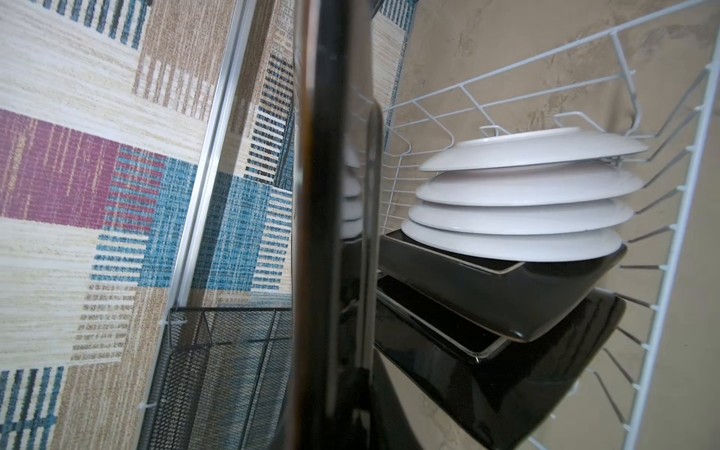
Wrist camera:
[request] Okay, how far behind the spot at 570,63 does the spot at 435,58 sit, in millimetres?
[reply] About 215 mm.
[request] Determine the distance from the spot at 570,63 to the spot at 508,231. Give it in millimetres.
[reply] 297 mm
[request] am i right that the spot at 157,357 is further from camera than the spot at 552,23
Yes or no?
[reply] yes
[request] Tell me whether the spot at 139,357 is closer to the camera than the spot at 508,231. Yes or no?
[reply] no
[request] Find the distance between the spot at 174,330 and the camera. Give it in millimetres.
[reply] Roughly 424 mm from the viewpoint.
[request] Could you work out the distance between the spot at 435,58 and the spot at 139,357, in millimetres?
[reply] Estimated: 793 mm.
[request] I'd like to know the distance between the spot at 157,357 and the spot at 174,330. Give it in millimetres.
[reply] 46 mm
